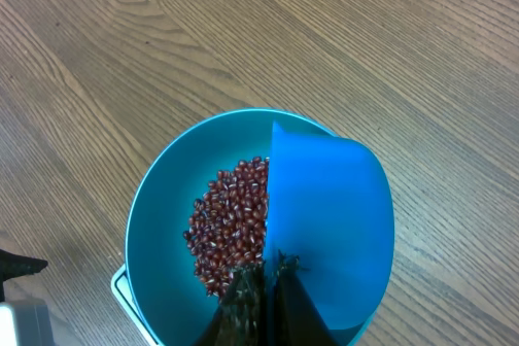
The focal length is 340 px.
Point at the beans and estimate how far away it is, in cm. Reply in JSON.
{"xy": [229, 228], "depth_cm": 25.8}
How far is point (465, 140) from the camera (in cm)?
29.7
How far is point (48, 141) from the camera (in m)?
0.363
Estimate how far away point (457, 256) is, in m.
0.278
